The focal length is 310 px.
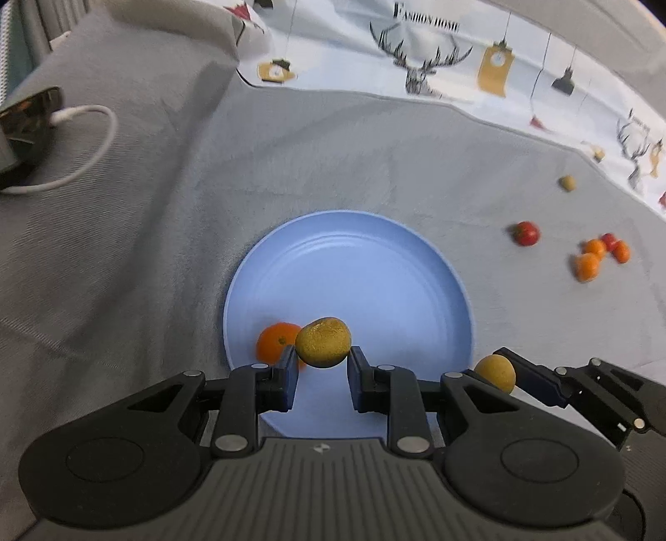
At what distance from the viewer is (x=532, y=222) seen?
33.0 centimetres

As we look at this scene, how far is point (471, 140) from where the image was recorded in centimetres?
37.3

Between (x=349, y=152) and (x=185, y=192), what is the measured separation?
184 millimetres

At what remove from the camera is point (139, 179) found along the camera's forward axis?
0.603 ft

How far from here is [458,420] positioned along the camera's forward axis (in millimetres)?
71

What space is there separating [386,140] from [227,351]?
300 millimetres

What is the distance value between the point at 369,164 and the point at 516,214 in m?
0.198

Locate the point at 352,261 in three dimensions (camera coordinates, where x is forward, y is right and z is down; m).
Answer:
(0.263, 0.023, -0.014)

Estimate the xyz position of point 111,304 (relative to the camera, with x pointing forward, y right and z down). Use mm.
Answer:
(173, -144, 18)

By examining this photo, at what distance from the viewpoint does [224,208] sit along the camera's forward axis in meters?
0.278

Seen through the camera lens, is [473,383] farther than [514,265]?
No

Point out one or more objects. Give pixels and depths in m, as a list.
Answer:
- grey cloth (146, 250): 0.218 m
- blue plate (354, 266): 0.262 m
- rough green-yellow fruit (324, 342): 0.137 m

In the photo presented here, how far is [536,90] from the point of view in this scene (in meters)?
0.419

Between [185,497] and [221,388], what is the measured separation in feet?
0.169

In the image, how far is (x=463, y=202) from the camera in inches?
12.87

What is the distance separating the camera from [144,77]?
0.573 ft

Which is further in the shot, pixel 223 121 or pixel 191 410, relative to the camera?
pixel 223 121

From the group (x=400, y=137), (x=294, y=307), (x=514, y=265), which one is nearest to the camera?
(x=294, y=307)
